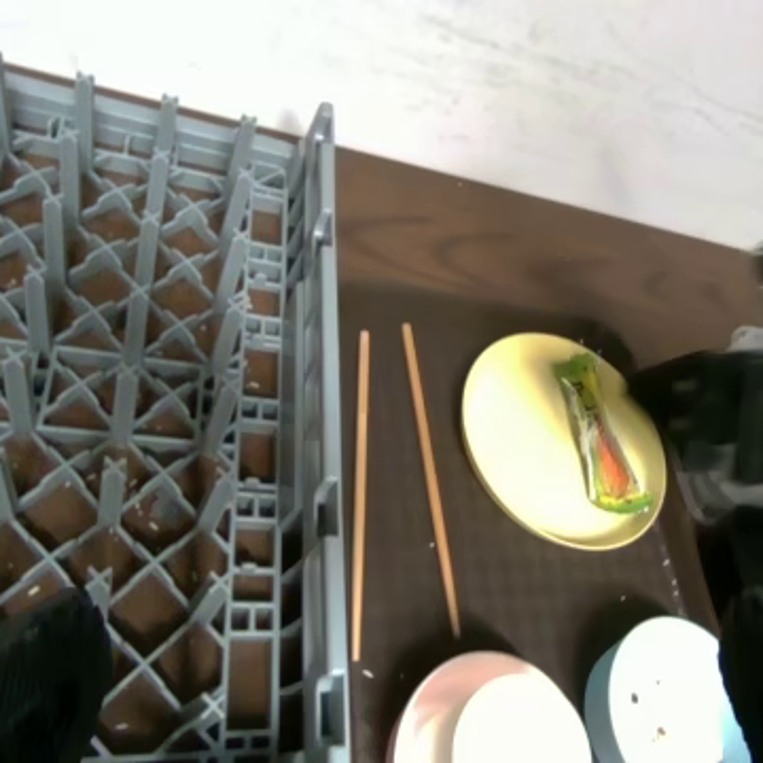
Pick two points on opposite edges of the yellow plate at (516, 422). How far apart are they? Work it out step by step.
Actual size ≈ 18.5 cm
Edges: (496, 342), (625, 544)
Size in the image = √((625 - 496)² + (544 - 342)²) = 240 px
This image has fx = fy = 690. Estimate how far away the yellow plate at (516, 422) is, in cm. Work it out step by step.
Depth = focal length · actual size / size in the image = 690 · 18.5 / 240 = 53.2 cm
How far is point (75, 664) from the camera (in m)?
0.088
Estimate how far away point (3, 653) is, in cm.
7.3
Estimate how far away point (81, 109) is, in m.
0.461
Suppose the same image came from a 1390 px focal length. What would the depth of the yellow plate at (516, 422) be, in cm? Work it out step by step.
Depth = focal length · actual size / size in the image = 1390 · 18.5 / 240 = 107.1 cm
